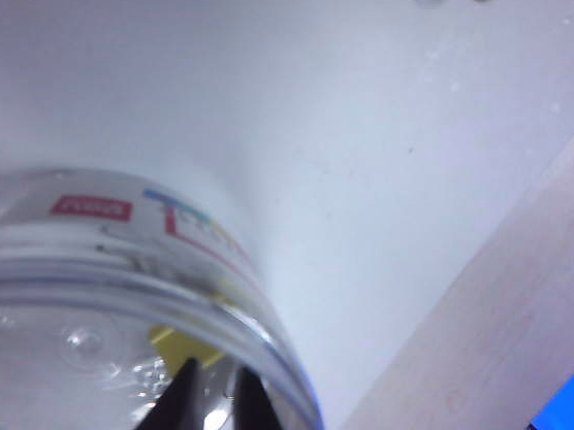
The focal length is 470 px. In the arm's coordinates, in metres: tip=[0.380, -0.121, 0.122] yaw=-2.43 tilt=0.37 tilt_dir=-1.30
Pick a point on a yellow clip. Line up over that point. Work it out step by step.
Yellow clip: at (179, 344)
Spot straight below the gripper: (214, 304)
Gap right in the image ≈ -0.009 m
Gap up in the image ≈ -0.015 m
Image right, in the arm's axes = (cos(yaw), sin(yaw)) = (cos(-2.43), sin(-2.43)) = (-0.757, -0.653)
Image up, in the arm's axes = (-sin(yaw), cos(yaw)) = (0.653, -0.757)
Move = gap right × image right + gap up × image up = -0.009 × (-0.757, -0.653) + (-0.015) × (0.653, -0.757) = (-0.003, 0.017) m
Target = tip + move = (0.380, -0.121) + (-0.003, 0.017) = (0.377, -0.104) m
Length of the move = √((-0.003)² + 0.017²) = 0.017 m
Lined up to begin with (within 0.02 m)? 0.017 < 0.02, so yes
